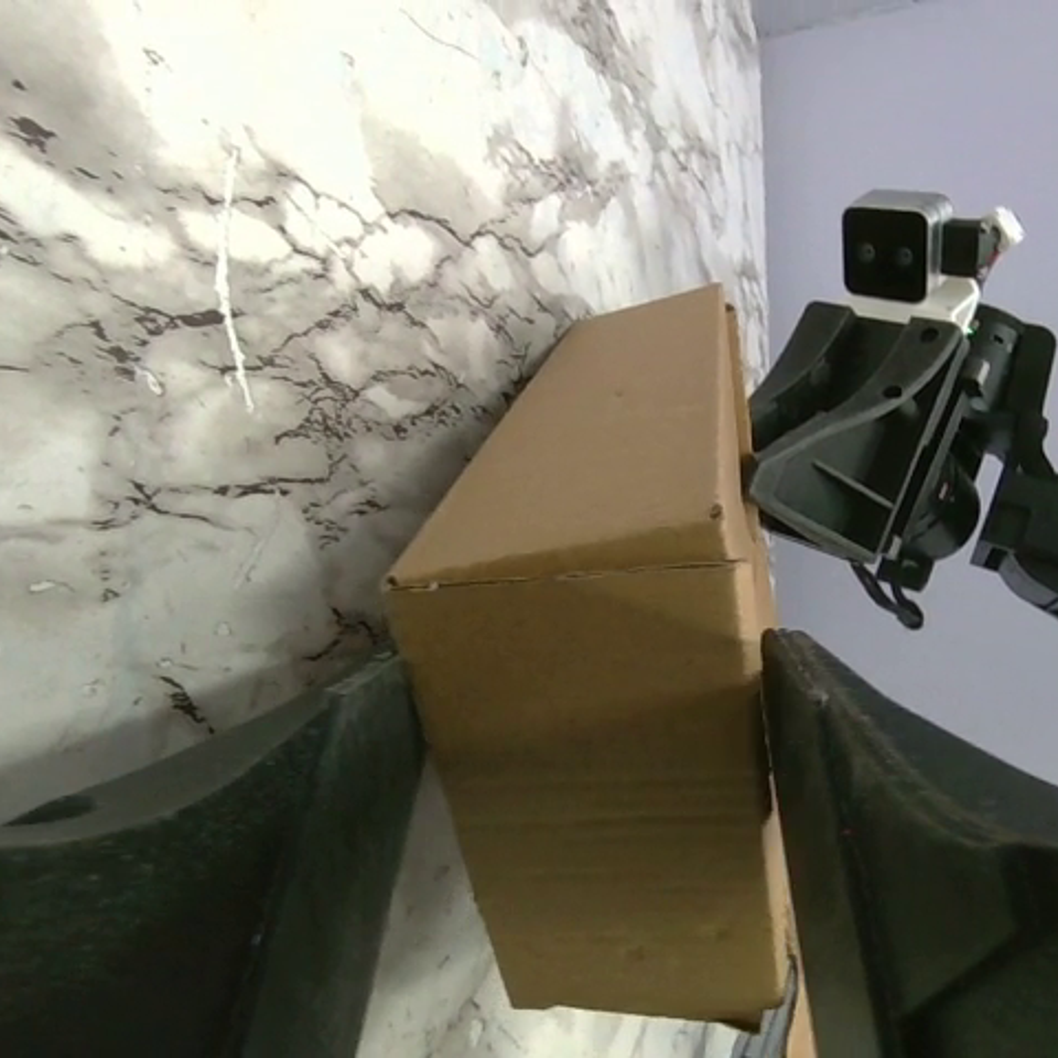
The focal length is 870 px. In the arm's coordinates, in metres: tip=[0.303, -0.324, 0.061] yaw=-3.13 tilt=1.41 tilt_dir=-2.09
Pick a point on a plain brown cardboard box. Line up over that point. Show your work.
Plain brown cardboard box: at (580, 607)
Spot straight below the gripper: (342, 650)
Error right in the picture ~ -0.025 m, after correcting for the viewing angle (in raw pixels, the point is right of the landing spot)
Error up in the picture ~ 0.005 m
Picture right, in the arm's axes = (cos(yaw), sin(yaw)) = (cos(-3.13), sin(-3.13)) = (-1.000, -0.012)
Picture up, in the arm's axes = (-sin(yaw), cos(yaw)) = (0.012, -1.000)
Move = error right * picture right + error up * picture up = -0.025 * (-1.000, -0.012) + 0.005 * (0.012, -1.000) = (0.025, -0.005) m
New position = tip + move = (0.303, -0.324) + (0.025, -0.005) = (0.328, -0.329) m
Distance to move = sqrt(0.025**2 + (-0.005)**2) = 0.025 m
Lined up to begin with (within 0.02 m)? 0.025 >= 0.02, so no
